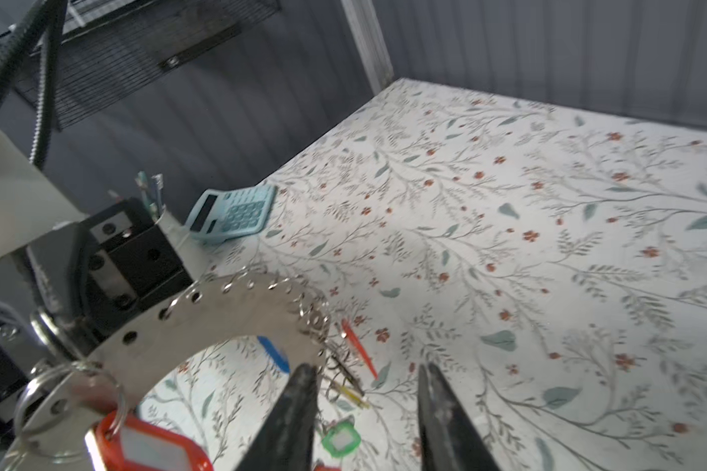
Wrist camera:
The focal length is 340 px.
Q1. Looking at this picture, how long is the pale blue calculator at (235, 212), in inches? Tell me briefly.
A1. 6.2 in end to end.

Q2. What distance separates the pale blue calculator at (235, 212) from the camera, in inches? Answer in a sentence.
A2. I'd say 24.7 in.

